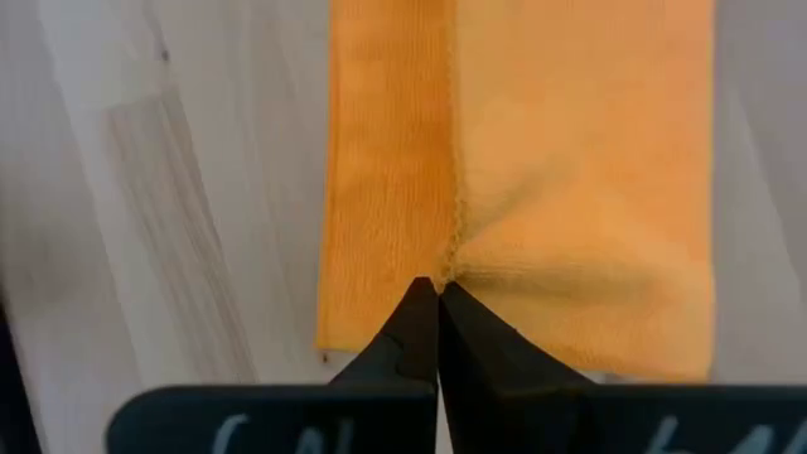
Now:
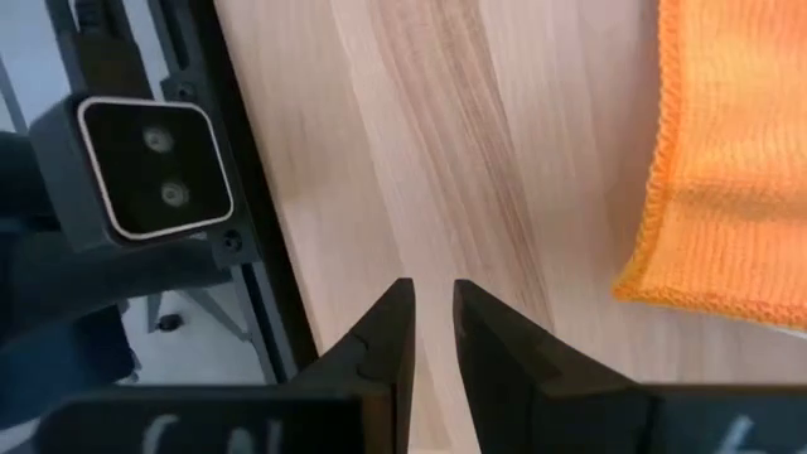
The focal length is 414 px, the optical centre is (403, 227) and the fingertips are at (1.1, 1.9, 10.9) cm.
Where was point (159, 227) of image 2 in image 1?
out of view
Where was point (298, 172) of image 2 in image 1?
[37, 292]
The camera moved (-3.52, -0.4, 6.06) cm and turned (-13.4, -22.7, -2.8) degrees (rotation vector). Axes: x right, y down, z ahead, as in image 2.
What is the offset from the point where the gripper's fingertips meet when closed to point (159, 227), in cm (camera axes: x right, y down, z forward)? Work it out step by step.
Match in image 1: out of view, so can't triangulate
Estimated depth ≈ 12.5 cm
Right of the camera = (x - centre x) × depth / focal length = (159 - 403) × 12.5 / 414 = -7.4 cm
Down from the camera = (y - centre y) × depth / focal length = (227 - 227) × 12.5 / 414 = 0.0 cm
From the fingertips = (right, down, depth) - fingertips = (-7.4, 0.0, 12.5) - (1.1, 1.9, 10.9) = (-8.5, -1.9, 1.6) cm
Between the fingers? no
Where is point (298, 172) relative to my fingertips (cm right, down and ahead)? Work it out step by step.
Match in image 1: (37, 292)
Lens distortion: small, but the shift is too small to rely on once the turn is undone
Estimated depth ≈ 15.5 cm
Right of the camera = (x - centre x) × depth / focal length = (298 - 403) × 15.5 / 414 = -3.9 cm
Down from the camera = (y - centre y) × depth / focal length = (172 - 227) × 15.5 / 414 = -2.1 cm
From the fingertips = (right, down, depth) - fingertips = (-3.9, -2.1, 15.5) - (1.1, 1.9, 10.9) = (-5.0, -4.0, 4.6) cm
Between the fingers? no
